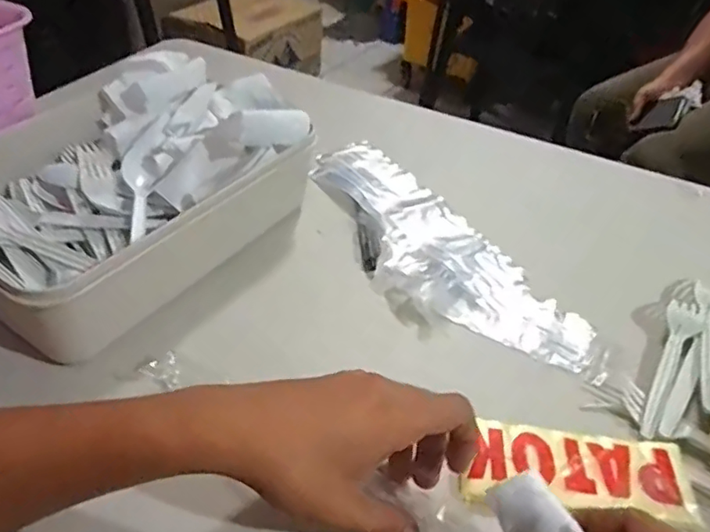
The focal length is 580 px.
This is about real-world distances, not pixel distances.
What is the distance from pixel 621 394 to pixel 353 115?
0.418m

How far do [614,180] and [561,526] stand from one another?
18.24 inches

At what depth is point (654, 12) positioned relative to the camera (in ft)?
5.670

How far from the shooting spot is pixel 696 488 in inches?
13.62

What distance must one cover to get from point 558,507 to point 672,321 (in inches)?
9.55

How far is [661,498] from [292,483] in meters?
0.218

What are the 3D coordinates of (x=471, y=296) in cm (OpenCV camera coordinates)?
(8.9, 2.4, 45.9)

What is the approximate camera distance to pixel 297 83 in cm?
66.0

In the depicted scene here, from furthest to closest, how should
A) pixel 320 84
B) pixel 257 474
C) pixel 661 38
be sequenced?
pixel 661 38, pixel 320 84, pixel 257 474

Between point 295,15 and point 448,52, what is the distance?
1.641ft

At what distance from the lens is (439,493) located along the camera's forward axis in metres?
0.329

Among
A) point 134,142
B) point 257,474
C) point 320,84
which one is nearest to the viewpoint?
point 257,474

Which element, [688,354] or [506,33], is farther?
[506,33]

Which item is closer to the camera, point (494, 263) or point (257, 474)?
point (257, 474)

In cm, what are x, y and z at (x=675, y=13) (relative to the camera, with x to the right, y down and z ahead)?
(88.2, -69.5, 171.5)

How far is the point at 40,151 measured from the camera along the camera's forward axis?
0.461 metres

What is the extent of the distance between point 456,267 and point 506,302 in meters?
0.052

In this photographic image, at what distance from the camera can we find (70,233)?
425mm

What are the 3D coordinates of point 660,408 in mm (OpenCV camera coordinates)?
(199, 94, 390)

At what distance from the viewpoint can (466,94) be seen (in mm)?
1979

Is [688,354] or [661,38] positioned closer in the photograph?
[688,354]

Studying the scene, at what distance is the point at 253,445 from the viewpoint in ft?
0.854

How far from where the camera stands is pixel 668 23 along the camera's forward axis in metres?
1.735
